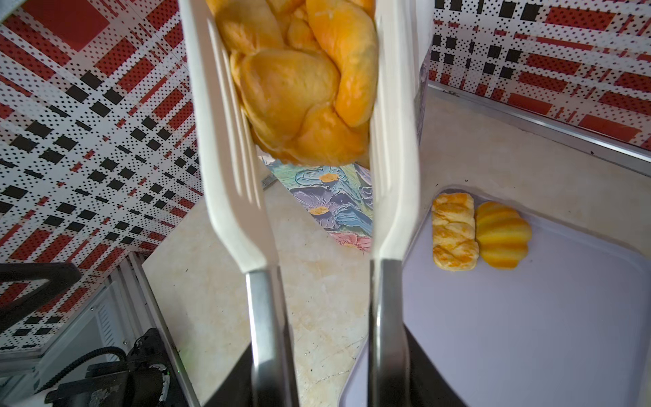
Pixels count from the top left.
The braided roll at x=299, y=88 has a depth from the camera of 8.0 cm.
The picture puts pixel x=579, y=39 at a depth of 31.9 cm.
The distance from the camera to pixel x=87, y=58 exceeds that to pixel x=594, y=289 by 8.7 cm.
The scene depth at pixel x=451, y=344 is 31.3 cm.
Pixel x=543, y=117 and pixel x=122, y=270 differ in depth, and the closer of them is pixel x=543, y=117.
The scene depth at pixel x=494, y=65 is 42.3 cm.
